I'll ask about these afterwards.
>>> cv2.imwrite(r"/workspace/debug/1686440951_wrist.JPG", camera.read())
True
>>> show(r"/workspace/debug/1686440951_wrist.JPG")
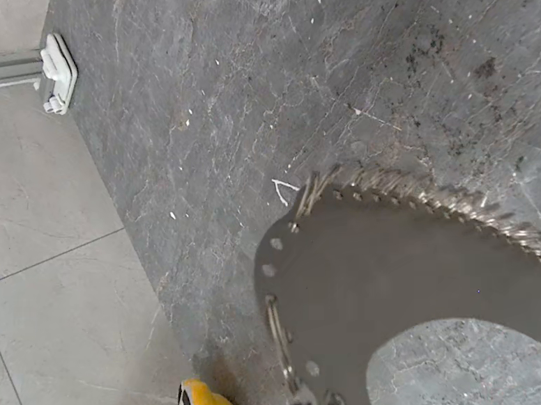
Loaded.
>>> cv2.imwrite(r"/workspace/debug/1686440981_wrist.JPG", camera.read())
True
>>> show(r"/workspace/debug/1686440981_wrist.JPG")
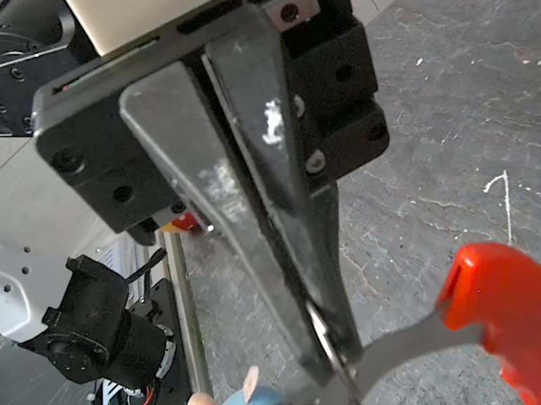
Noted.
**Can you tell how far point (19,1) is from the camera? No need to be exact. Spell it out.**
Twenty-three centimetres

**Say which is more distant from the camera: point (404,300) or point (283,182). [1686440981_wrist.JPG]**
Point (404,300)

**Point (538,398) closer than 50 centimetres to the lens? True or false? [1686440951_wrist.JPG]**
True

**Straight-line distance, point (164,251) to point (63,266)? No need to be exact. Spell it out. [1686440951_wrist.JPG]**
Twenty centimetres

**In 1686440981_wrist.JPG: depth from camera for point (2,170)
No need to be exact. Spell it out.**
Seventy-two centimetres

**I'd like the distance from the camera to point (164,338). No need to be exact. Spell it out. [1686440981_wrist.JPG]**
Fifty-three centimetres

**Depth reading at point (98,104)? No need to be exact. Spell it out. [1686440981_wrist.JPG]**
Thirteen centimetres

